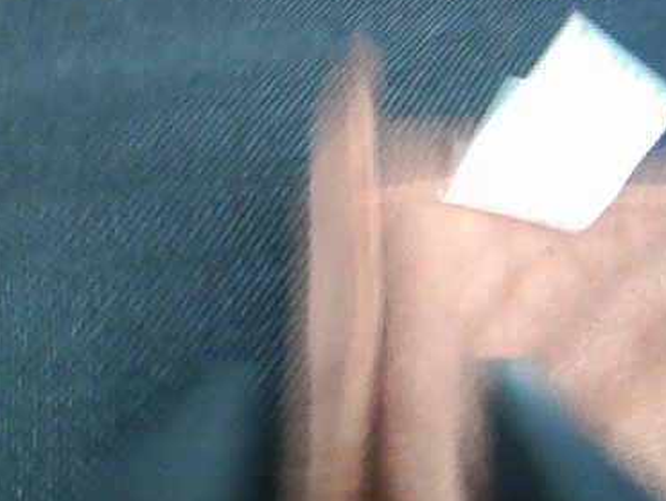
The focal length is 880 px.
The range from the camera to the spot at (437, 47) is 0.218 meters.
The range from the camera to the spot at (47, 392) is 0.170 meters.
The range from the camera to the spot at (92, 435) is 0.167 meters.
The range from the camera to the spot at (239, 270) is 0.184 meters.
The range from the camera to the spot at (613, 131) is 0.210 meters.
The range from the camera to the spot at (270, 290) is 0.184 meters.
